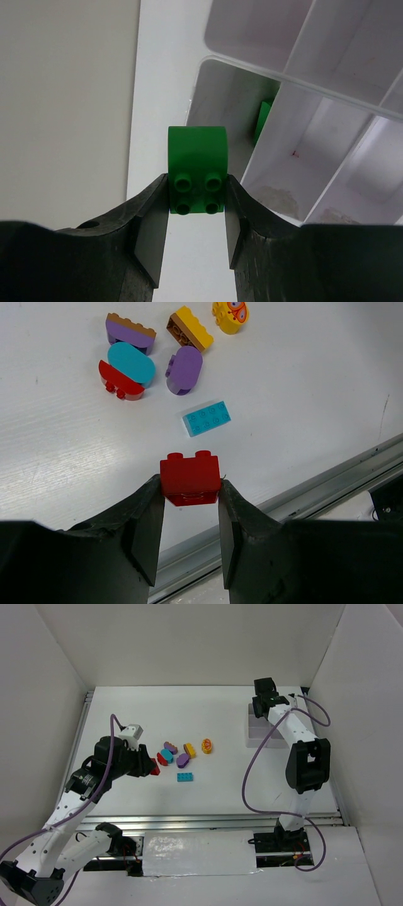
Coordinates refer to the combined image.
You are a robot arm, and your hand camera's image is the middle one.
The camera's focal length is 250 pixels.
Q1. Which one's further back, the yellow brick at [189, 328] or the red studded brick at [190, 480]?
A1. The yellow brick.

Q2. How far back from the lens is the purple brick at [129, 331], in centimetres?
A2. About 31.6cm from the camera.

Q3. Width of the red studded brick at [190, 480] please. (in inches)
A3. Around 1.2in, I'd say.

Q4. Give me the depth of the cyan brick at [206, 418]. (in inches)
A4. 14.0in or so.

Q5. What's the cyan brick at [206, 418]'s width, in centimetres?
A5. That'd be about 3.1cm.

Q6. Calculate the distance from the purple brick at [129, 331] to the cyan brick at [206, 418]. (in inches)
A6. ~5.9in

